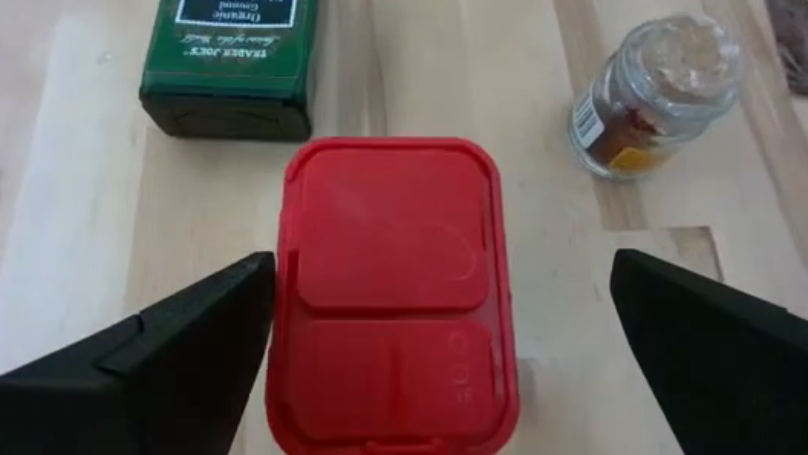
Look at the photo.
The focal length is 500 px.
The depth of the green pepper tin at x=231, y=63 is 17.2 cm.
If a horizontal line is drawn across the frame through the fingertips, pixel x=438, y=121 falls above it.
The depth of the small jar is 15.0 cm.
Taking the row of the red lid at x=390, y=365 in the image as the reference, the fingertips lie above it.
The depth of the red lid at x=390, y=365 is 9.5 cm.
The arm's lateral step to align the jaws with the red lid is 1.2 cm to the left.
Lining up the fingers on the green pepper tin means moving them 6.9 cm to the left and 3.6 cm up.
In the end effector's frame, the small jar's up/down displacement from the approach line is 3.2 cm up.
